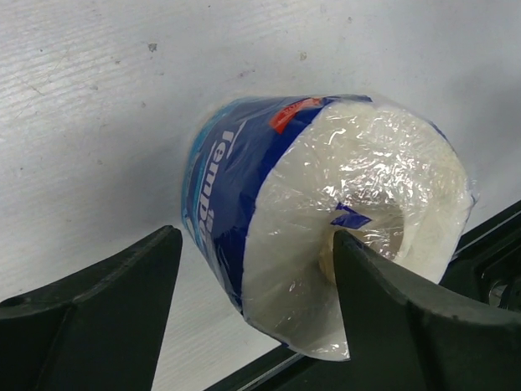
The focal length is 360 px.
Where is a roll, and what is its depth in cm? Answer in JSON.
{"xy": [312, 165], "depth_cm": 12.1}
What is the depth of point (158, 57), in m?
0.199
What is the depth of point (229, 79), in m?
0.217
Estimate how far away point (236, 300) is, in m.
0.127
